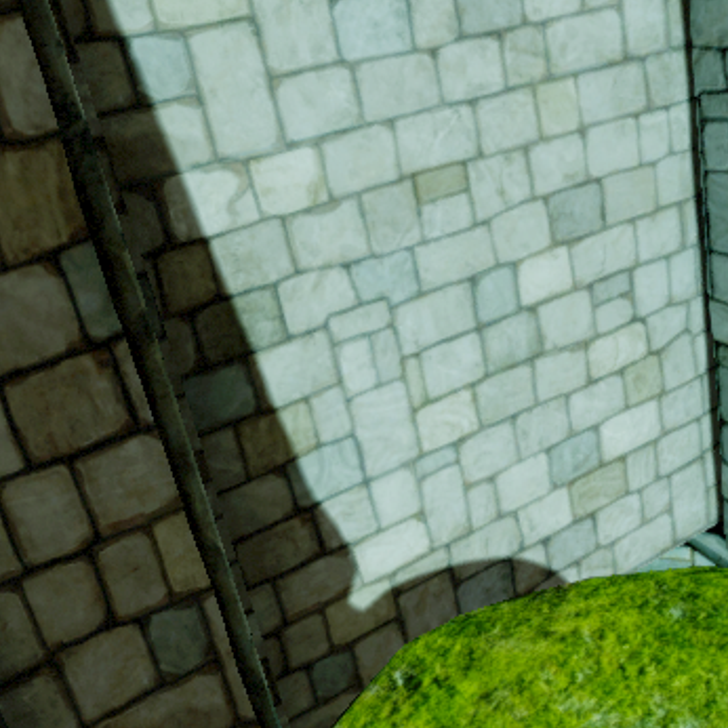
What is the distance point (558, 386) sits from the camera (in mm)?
4479

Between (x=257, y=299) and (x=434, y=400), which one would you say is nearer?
(x=257, y=299)

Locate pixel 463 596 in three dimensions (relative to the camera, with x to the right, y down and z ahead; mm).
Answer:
(665, 1474, 4714)

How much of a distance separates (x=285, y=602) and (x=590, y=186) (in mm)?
3099

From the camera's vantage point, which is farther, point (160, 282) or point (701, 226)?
point (701, 226)

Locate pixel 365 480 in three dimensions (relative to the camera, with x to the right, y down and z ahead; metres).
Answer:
(0.01, 0.65, 4.13)

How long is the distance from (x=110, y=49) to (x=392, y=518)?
9.93 ft

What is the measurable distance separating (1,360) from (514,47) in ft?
9.90

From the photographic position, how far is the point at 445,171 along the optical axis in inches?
145

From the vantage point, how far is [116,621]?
9.90 feet

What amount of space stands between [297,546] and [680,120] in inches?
142

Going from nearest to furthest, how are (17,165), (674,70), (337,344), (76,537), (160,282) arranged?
(17,165) → (76,537) → (160,282) → (337,344) → (674,70)

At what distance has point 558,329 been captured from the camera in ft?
14.2

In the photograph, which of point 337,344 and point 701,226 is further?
point 701,226

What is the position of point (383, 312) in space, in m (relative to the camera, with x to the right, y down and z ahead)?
(0.12, -0.31, 3.82)

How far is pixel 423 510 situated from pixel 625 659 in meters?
2.81

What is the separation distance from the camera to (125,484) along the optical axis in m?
2.83

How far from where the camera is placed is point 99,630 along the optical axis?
118 inches

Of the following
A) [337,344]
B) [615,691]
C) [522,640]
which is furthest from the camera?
[337,344]

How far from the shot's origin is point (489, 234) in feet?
12.9

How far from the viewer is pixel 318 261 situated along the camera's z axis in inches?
141

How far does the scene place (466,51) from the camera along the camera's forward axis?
3.49 m

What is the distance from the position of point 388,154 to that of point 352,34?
65cm
